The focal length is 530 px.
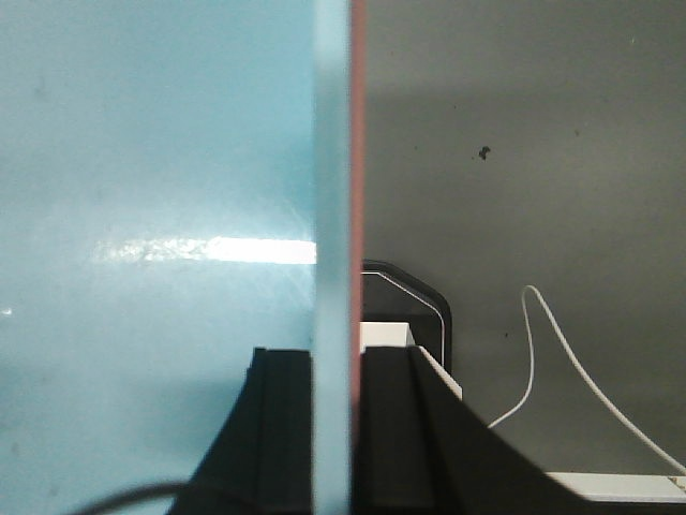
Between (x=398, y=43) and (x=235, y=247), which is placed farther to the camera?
(x=398, y=43)

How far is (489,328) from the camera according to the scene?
3.212 feet

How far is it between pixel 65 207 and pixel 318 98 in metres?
0.144

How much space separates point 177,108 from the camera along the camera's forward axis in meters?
0.197

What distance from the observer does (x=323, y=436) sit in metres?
0.090

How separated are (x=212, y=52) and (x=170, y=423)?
0.139 m

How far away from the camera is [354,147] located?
9.8 centimetres

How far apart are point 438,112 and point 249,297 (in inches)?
33.85

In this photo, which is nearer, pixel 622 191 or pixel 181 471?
pixel 181 471

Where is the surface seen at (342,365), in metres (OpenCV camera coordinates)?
(0.000, 0.022, 0.093)

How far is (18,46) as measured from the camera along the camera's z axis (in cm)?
20.7

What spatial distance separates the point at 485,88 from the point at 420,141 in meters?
0.145

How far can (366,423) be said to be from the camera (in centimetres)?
9.4

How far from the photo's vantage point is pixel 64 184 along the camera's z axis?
7.85 inches

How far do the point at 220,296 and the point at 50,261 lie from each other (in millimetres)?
68

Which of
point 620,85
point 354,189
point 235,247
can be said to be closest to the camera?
point 354,189

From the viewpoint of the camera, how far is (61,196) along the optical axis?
0.200 metres

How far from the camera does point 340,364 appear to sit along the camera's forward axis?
0.306ft

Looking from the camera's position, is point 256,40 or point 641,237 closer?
point 256,40

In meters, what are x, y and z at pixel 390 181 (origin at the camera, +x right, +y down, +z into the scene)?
(0.097, -0.117, 1.072)

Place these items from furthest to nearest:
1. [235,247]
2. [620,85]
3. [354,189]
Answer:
[620,85] → [235,247] → [354,189]

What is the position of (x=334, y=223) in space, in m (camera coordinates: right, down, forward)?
(-0.001, -0.003, 0.095)

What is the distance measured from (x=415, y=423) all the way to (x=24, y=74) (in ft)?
0.662
